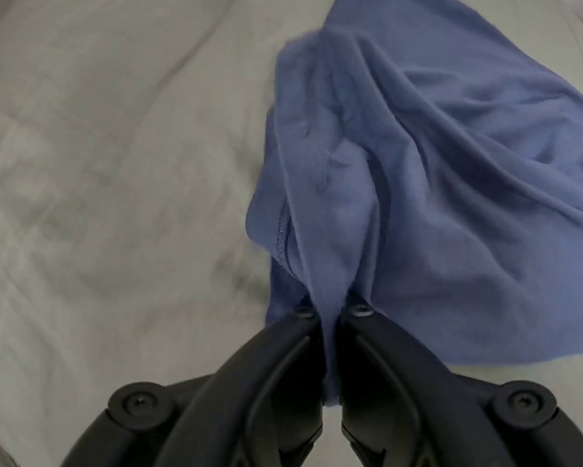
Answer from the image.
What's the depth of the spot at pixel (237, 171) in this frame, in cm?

12.8cm

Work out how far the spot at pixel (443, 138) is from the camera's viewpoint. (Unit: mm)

141mm

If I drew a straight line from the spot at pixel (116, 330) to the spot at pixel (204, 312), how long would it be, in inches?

1.9in

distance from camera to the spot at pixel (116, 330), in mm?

115mm

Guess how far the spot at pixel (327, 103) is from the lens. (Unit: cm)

14.0cm

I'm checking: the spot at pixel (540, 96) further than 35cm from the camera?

Nope

